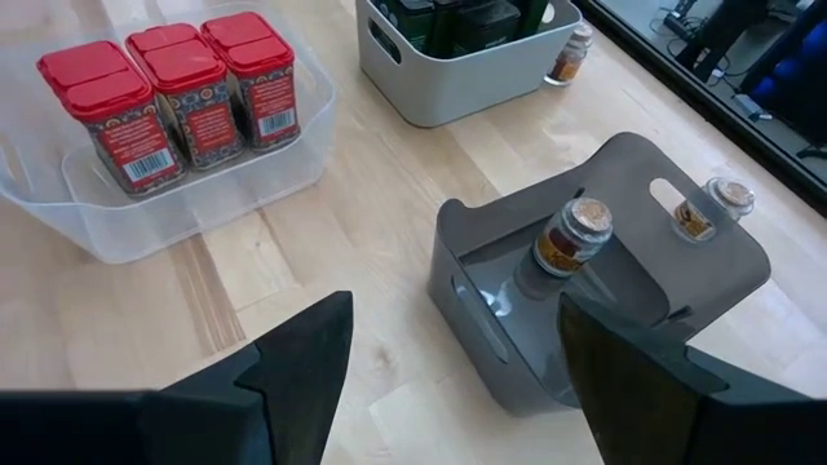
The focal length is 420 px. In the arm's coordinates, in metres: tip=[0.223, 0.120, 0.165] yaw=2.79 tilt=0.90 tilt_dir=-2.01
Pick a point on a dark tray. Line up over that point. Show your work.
Dark tray: at (673, 282)
Going straight down, the gripper lands at: (401, 411)
Gap right in the image ~ 0.211 m
Gap up in the image ~ 0.096 m
Image right, in the arm's axes = (cos(yaw), sin(yaw)) = (cos(2.79), sin(2.79)) = (-0.939, 0.344)
Image up, in the arm's axes = (-sin(yaw), cos(yaw)) = (-0.344, -0.939)
Move = gap right * image right + gap up * image up = 0.211 * (-0.939, 0.344) + 0.096 * (-0.344, -0.939) = (-0.231, -0.018) m
Goal = tip + move = (0.223, 0.120) + (-0.231, -0.018) = (-0.008, 0.102) m
Length of the move = sqrt((-0.231)**2 + (-0.018)**2) = 0.232 m
Lined up before moving (within 0.02 m)? 0.232 >= 0.02, so no
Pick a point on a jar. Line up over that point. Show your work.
Jar: at (561, 75)
Going straight down, the gripper lands at: (401, 411)
Gap right in the image ~ 0.168 m
Gap up in the image ~ 0.348 m
Image right, in the arm's axes = (cos(yaw), sin(yaw)) = (cos(2.79), sin(2.79)) = (-0.939, 0.344)
Image up, in the arm's axes = (-sin(yaw), cos(yaw)) = (-0.344, -0.939)
Move = gap right * image right + gap up * image up = 0.168 * (-0.939, 0.344) + 0.348 * (-0.344, -0.939) = (-0.277, -0.269) m
Goal = tip + move = (0.223, 0.120) + (-0.277, -0.269) = (-0.054, -0.149) m
Length of the move = sqrt((-0.277)**2 + (-0.269)**2) = 0.386 m
Lined up before moving (within 0.02 m)? 0.386 >= 0.02, so no
